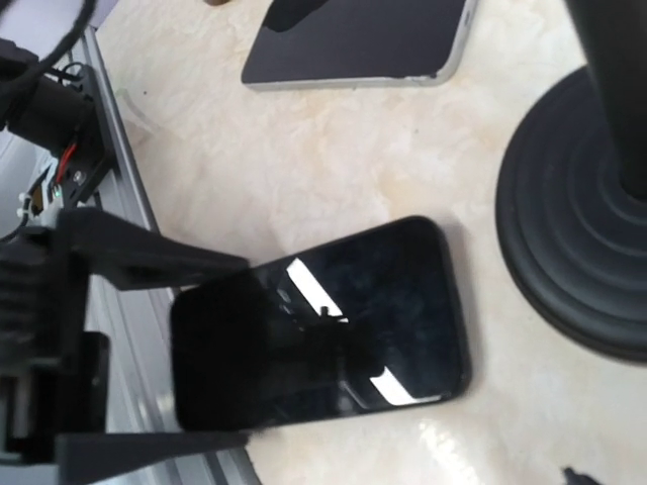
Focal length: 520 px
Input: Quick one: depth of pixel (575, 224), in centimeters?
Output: The camera is 15.3 cm from pixel (575, 224).
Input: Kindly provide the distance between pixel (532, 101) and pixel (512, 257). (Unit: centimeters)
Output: Approximately 7.2 cm.
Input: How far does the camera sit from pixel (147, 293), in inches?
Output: The depth is 12.3 in.
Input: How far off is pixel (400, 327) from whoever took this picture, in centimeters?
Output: The camera is 18.9 cm from pixel (400, 327).
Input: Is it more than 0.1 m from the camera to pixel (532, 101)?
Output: Yes
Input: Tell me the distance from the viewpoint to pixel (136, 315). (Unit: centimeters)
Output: About 31.4 cm.
